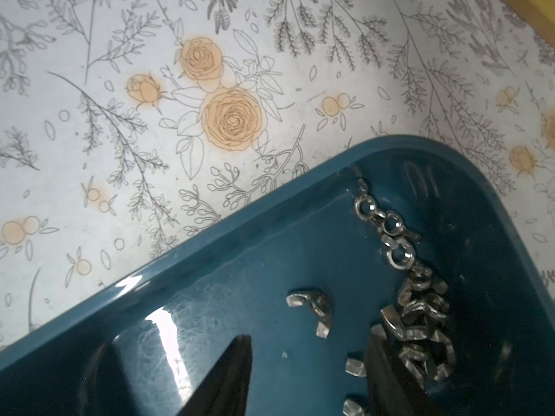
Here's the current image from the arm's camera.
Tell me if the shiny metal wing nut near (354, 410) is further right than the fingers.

Yep.

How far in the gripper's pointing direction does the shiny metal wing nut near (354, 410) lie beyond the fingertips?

That'd be 2.7 cm.

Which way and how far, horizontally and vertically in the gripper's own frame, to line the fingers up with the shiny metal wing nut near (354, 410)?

The gripper should go 2.8 cm to the right and 9.1 cm down.

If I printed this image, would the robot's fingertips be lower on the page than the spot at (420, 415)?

Nope.

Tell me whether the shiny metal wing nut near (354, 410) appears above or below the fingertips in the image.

The shiny metal wing nut near (354, 410) appears below the fingertips in the image.

